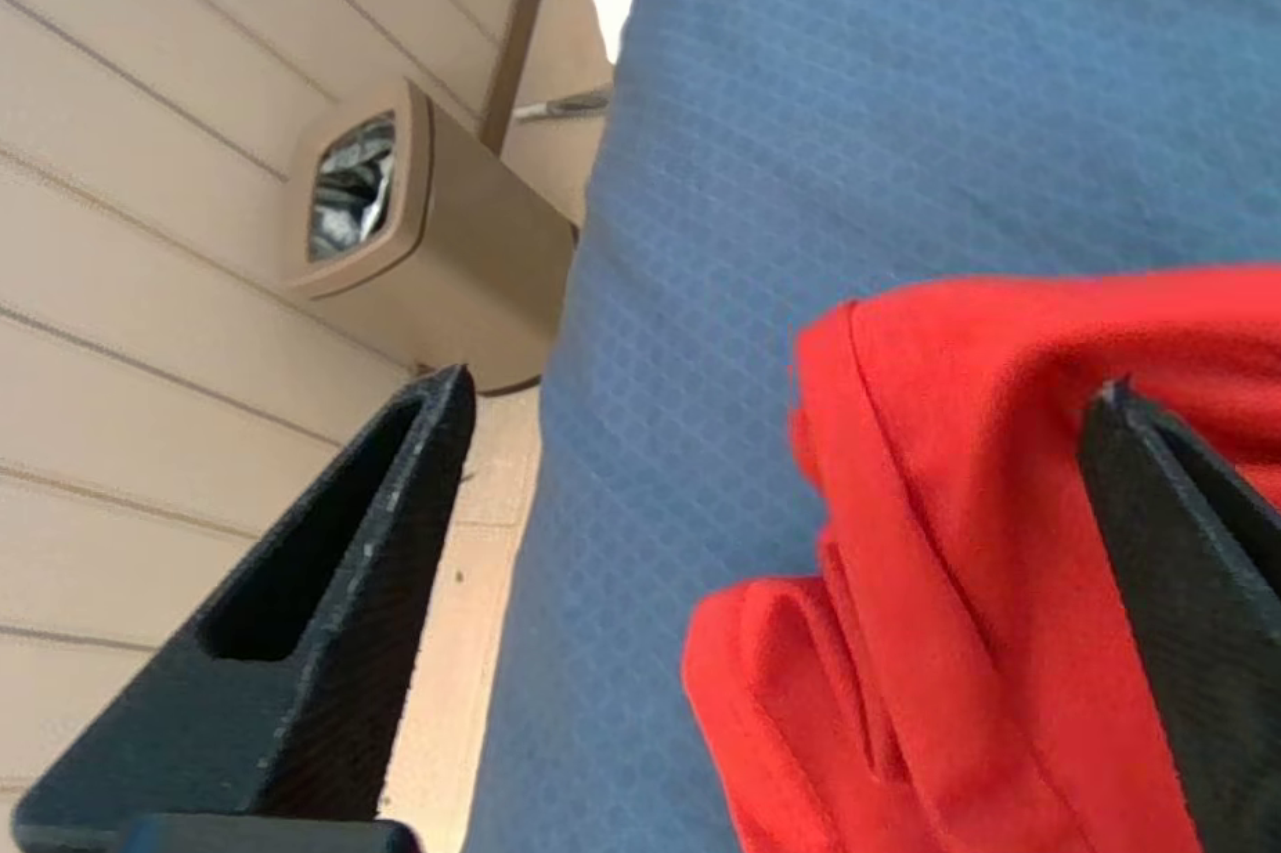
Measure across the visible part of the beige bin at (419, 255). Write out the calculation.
Physical span ~ 24.7 cm
Endpoints: (361, 339), (492, 152)
Apparent span = sqrt((492 - 361)**2 + (339 - 152)**2) = 228 px
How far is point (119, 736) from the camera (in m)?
0.07
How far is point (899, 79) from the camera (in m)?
0.23
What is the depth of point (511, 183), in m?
1.01
